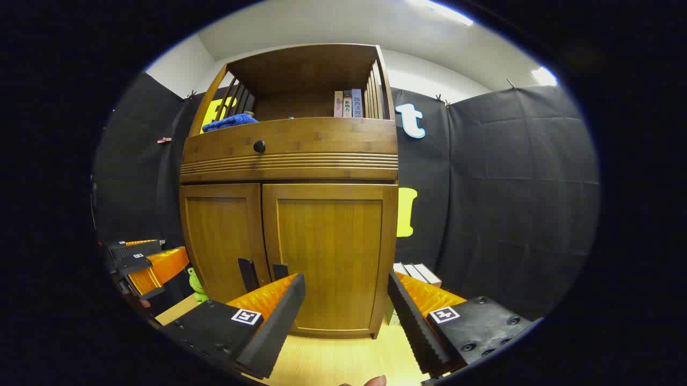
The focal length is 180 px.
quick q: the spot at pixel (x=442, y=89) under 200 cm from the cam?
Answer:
yes
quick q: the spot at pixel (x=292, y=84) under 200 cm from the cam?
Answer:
yes
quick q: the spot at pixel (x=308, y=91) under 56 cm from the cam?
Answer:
no
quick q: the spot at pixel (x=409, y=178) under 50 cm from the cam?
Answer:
no
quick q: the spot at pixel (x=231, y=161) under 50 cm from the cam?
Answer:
yes
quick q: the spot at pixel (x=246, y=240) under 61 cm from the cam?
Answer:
yes
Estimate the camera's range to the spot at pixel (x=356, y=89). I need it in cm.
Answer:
That's 57 cm.
